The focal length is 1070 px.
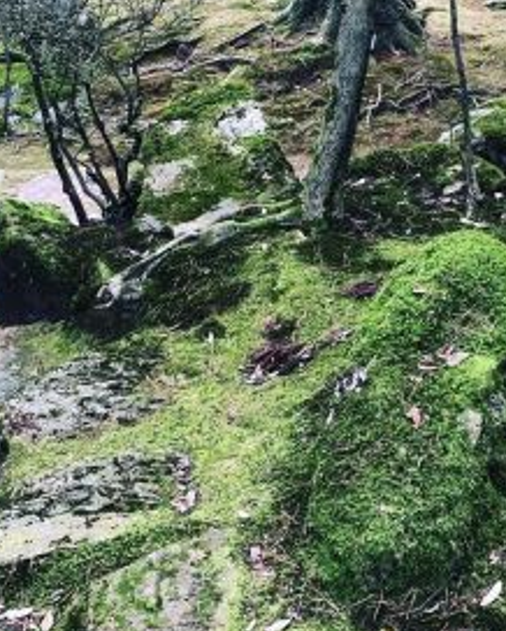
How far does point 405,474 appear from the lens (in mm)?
3399

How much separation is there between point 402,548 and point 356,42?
2.98 metres

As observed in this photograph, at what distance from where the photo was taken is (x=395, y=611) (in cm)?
325

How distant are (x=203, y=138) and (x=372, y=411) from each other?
4.04 metres

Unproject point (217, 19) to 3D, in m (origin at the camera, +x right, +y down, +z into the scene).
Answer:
(-0.45, -3.59, 12.78)

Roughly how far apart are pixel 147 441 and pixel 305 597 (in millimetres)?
1435

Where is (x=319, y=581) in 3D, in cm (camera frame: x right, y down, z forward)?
(21, 81, 343)

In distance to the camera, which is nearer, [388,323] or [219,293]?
[388,323]

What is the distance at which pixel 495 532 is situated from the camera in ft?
11.0

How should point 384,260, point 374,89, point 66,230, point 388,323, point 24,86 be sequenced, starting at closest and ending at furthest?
1. point 388,323
2. point 384,260
3. point 66,230
4. point 374,89
5. point 24,86

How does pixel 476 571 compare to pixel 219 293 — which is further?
pixel 219 293

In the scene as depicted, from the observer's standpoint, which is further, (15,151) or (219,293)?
(15,151)

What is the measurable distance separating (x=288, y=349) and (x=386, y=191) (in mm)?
1526

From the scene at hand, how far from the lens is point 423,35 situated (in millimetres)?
11013

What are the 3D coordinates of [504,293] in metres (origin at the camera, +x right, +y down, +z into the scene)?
(0.92, -0.08, 3.89)

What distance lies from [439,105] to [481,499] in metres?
6.89

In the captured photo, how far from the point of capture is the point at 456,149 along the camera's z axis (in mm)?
6362

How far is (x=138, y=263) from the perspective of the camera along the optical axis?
622 cm

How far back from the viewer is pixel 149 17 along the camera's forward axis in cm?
847

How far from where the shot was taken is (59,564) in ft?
12.9

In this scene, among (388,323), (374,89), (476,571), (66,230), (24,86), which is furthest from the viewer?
(24,86)

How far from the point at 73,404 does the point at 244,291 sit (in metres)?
1.06

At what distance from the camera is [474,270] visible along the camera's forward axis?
155 inches
